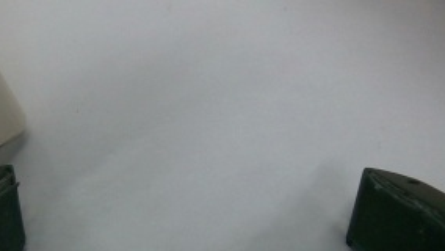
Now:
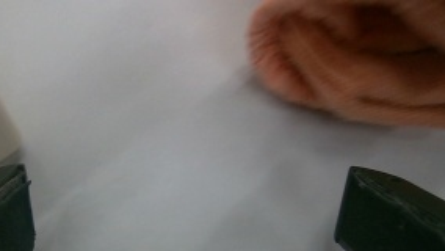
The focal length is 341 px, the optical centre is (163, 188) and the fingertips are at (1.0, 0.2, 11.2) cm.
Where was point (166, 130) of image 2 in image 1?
[184, 117]
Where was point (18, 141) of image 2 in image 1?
[21, 124]
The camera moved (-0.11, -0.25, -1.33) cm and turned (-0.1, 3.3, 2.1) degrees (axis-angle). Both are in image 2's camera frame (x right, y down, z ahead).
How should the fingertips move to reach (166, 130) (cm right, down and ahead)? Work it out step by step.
Same point in image 1: (184, 117)
Lens distortion: small
Without the rotation = (184, 117) rotated by (0.1, -3.3, -2.1) degrees = (162, 116)
Parallax in y = 116 - 130 = -14 px
Pixels from centre = 116 - 188 = -72 px
Depth = (focal length × move down - pixels from centre × move ahead) / parallax = (341 × (-0.25) - (-72) × (-1.33)) / (-14) = (-85.25 - 95.76) / (-14) = -181.01 / (-14) = 12.9 cm
Right of the camera = (x - centre x) × depth / focal length = (166 - 163) × 12.9 / 341 = 0.1 cm
Down from the camera = (y - centre y) × depth / focal length = (130 - 188) × 12.9 / 341 = -2.2 cm
Offset = (right, down, depth) - fingertips = (0.1, -2.2, 12.9) - (1.0, 0.2, 11.2) = (-0.9, -2.4, 1.7) cm
Between the fingers? no
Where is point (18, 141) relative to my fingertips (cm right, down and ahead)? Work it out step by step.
Same point in image 1: (21, 124)
Lens distortion: small
Without the rotation = (21, 124) rotated by (0.1, -3.3, -2.1) degrees = (-5, 127)
Parallax in x = -5 - 18 = -23 px
Pixels from centre = -5 - 163 = -168 px
Depth = (focal length × move right - pixels from centre × move ahead) / parallax = (341 × (-0.11) - (-168) × (-1.33)) / (-23) = (-37.51 - 223.44) / (-23) = -260.95 / (-23) = 11.3 cm
Right of the camera = (x - centre x) × depth / focal length = (18 - 163) × 11.3 / 341 = -4.8 cm
Down from the camera = (y - centre y) × depth / focal length = (141 - 188) × 11.3 / 341 = -1.6 cm
Offset = (right, down, depth) - fingertips = (-4.8, -1.6, 11.3) - (1.0, 0.2, 11.2) = (-5.8, -1.8, 0.1) cm
Between the fingers? no
